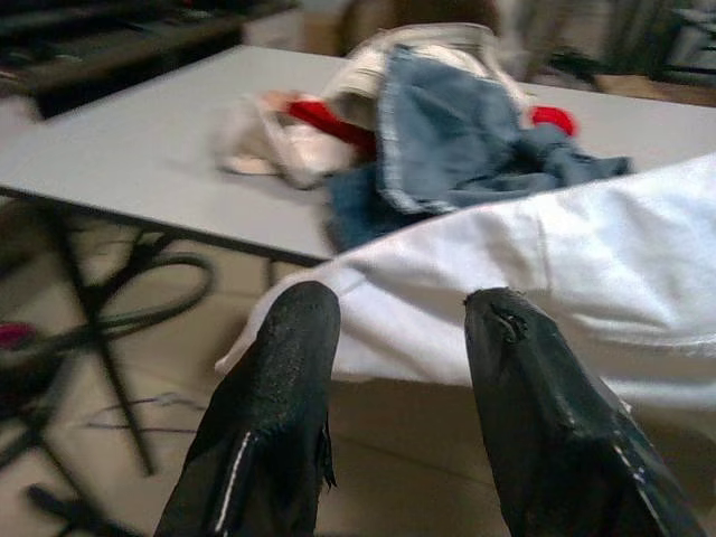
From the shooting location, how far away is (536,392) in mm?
65

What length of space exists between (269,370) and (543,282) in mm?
227

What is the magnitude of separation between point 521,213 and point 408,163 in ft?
0.467

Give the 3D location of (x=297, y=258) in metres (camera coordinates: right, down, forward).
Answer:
(-0.056, -0.010, 0.407)

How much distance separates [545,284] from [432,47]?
422mm

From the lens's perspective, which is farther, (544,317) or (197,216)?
(197,216)

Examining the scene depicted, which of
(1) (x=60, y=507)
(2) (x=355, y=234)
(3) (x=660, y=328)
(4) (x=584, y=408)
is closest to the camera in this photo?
(4) (x=584, y=408)

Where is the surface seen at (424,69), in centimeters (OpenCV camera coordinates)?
(6.5, -20.1, 45.2)

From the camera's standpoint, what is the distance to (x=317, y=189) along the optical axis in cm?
47.8

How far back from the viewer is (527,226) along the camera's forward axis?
26.0cm

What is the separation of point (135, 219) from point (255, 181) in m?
0.126

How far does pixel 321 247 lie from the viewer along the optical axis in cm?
41.4

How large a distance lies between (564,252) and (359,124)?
10.17 inches

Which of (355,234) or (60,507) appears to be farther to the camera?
(60,507)

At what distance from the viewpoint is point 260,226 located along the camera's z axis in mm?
436

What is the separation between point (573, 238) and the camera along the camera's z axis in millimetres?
262

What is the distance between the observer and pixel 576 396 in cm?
6.3

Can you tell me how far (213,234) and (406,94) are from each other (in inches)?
8.72

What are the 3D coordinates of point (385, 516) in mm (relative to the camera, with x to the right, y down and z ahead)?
(48, 465, 854)

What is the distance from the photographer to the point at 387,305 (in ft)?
0.895

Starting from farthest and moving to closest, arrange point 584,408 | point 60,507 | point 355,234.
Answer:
point 60,507, point 355,234, point 584,408

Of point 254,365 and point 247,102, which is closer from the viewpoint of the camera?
point 254,365

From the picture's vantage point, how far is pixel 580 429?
5.9 centimetres
